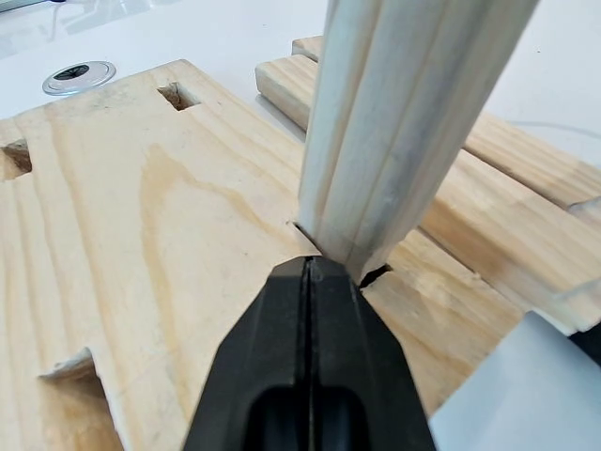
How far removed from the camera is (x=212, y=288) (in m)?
0.095

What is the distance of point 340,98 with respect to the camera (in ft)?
0.213

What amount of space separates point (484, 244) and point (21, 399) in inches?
6.35

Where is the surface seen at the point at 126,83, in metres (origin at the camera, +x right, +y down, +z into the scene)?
(-0.107, -0.096, 0.168)

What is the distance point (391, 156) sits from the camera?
66 mm

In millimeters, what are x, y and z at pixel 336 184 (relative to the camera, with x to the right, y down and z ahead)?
(8, -17, 78)

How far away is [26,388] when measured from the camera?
3.38 inches

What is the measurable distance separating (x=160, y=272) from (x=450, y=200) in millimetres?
115

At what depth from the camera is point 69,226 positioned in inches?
4.24

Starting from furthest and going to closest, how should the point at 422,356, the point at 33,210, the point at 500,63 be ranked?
1. the point at 33,210
2. the point at 422,356
3. the point at 500,63

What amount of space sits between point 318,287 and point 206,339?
4.1 centimetres

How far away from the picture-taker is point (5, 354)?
88 millimetres

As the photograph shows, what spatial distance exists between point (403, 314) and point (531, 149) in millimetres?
118

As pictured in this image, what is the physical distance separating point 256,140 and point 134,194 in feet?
0.200

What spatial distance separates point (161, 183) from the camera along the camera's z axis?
0.124 m

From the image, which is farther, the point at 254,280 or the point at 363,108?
the point at 254,280

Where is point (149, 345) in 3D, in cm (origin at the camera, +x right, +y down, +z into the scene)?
(-4.7, 3.0, 8.6)

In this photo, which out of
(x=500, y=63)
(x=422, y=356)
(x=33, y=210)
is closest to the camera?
(x=500, y=63)

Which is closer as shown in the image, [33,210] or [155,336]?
[155,336]

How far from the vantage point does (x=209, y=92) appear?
16.4 centimetres

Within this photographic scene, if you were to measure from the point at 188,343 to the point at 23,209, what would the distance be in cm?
9.1

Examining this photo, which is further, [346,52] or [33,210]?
[33,210]

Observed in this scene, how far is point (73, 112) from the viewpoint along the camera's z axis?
0.152 meters
